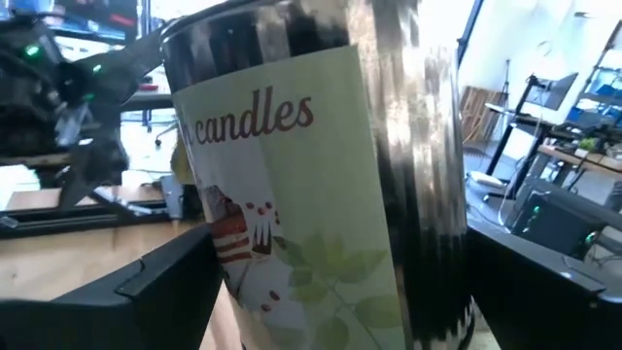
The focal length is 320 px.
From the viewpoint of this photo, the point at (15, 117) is 32.5 centimeters away.
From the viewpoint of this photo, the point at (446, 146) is 7.2 centimeters away.
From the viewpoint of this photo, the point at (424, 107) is 6.7 centimeters away.
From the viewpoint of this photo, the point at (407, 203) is 6.8 centimeters away.
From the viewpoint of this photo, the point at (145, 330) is 6.1 centimeters away.
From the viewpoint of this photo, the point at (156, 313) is 6.4 centimeters away.
